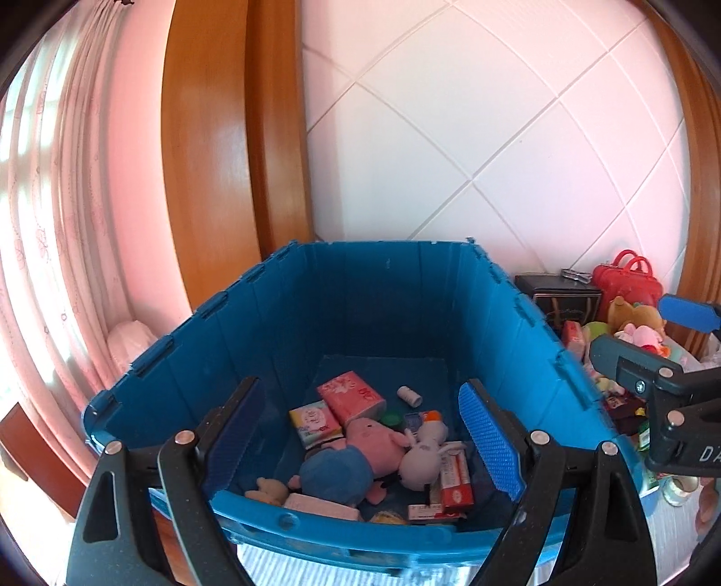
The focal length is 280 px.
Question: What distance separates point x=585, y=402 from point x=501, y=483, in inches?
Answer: 5.5 in

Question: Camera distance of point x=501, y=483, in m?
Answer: 0.064 m

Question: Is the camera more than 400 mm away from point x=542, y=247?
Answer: Yes

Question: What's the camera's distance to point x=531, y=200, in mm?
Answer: 628 mm

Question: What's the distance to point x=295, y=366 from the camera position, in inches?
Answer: 21.3 in

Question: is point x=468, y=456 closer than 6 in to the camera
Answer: No

